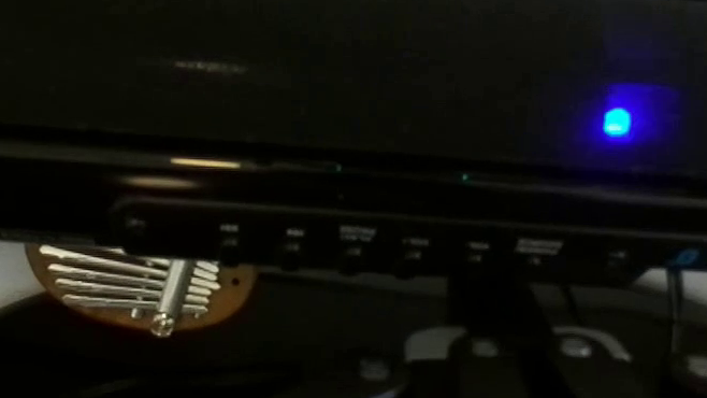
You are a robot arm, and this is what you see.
Distance, the lit blue light at (617, 123) to pixel (395, 112) in m? Leave out the unit. -> 0.047
Pixel (600, 274) is how far from pixel (231, 373) in m? Leave out the unit. -> 0.147
How much more distant than pixel (8, 102) is pixel (378, 323) in m? Leave out the unit. -> 0.116
please estimate depth for the lit blue light at (617, 123)
Measure in m. Leave out the unit. -> 0.168
